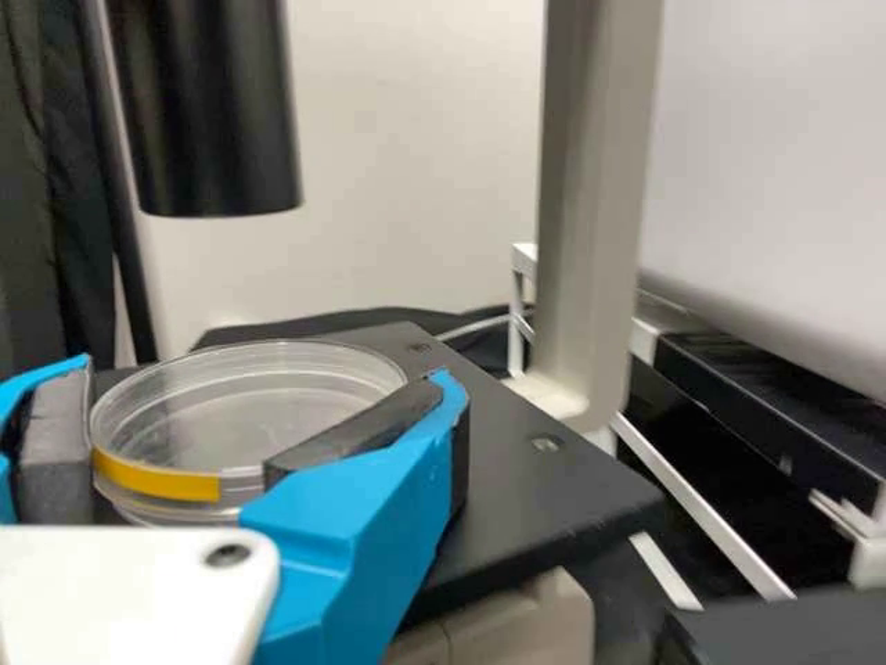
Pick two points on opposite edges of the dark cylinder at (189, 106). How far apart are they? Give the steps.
Physical size ≈ 4.1 cm
Edge pixels: (125, 113), (287, 96)
Size in pixels = √((287 - 125)² + (113 - 96)²) = 163 px
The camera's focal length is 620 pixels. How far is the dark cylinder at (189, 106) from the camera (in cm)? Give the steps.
Depth = focal length · physical size / size in pixels = 620 · 4.1 / 163 = 15.6 cm
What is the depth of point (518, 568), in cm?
15.4
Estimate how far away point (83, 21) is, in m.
0.729
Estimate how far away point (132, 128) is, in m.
0.160
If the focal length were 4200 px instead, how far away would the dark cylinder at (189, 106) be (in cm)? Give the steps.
Depth = focal length · physical size / size in pixels = 4200 · 4.1 / 163 = 105.6 cm
